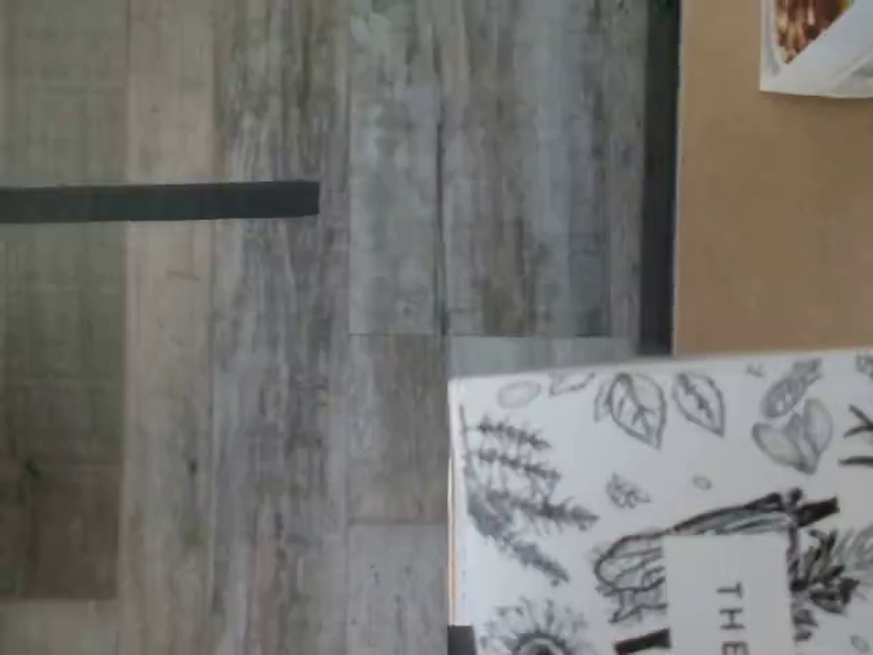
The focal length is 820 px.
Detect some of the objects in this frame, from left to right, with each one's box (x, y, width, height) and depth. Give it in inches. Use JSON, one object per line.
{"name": "brown cardboard box", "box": [674, 0, 199, 353], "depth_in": 13.6}
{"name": "white food package", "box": [760, 0, 113, 98], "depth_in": 11.9}

